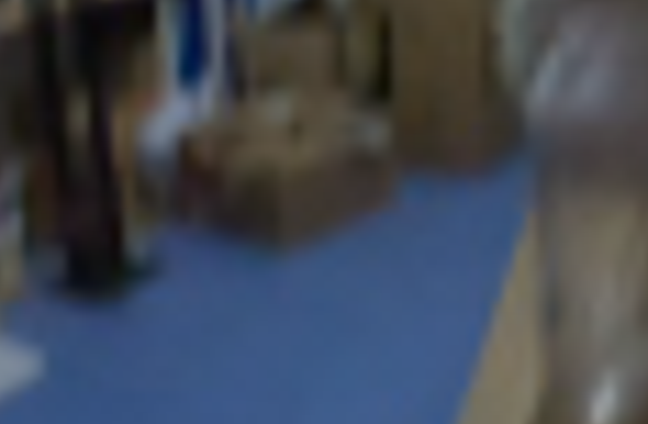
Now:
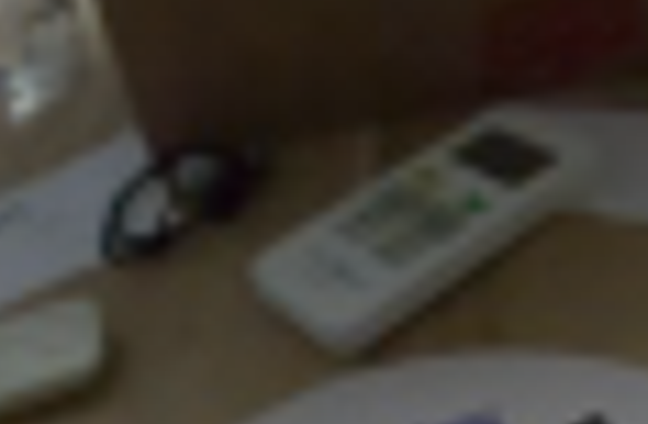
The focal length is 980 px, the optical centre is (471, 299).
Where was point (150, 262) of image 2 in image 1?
out of view
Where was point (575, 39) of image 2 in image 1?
out of view
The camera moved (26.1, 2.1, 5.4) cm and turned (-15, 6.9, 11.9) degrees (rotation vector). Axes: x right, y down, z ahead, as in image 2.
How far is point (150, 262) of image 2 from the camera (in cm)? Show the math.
In image 1: out of view, so can't triangulate
Depth ≈ 38.4 cm
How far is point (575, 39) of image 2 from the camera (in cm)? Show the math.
In image 1: out of view, so can't triangulate
Depth ≈ 42.5 cm
